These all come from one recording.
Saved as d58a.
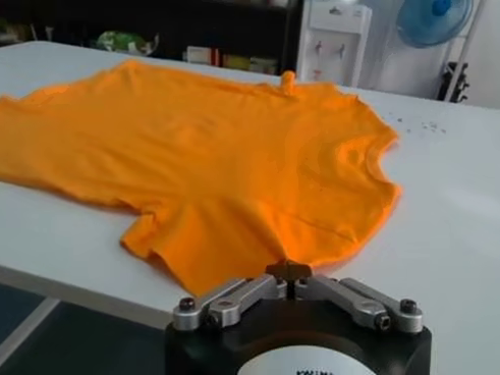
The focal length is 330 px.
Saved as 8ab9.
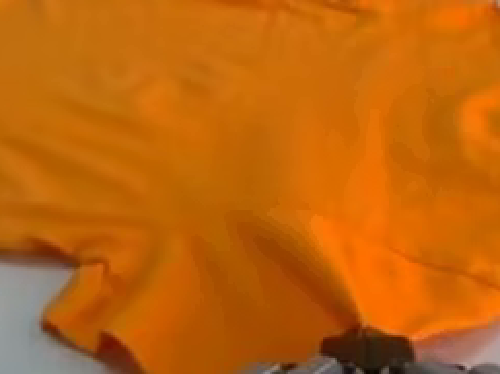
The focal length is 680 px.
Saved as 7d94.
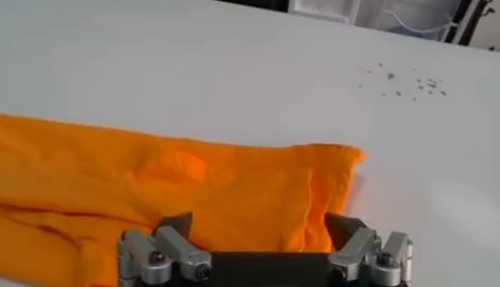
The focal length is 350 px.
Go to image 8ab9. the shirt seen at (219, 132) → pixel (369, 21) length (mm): 225
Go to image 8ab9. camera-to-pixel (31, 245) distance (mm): 335
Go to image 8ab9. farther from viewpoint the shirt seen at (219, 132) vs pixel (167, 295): shirt seen at (219, 132)
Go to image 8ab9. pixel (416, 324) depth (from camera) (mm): 274
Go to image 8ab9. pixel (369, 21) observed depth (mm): 574
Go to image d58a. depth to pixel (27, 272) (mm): 255
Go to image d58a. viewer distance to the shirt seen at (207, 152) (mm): 411
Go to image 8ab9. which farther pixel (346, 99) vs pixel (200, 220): pixel (346, 99)
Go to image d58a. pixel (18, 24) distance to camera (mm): 2247
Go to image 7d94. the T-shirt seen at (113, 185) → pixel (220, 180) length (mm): 94
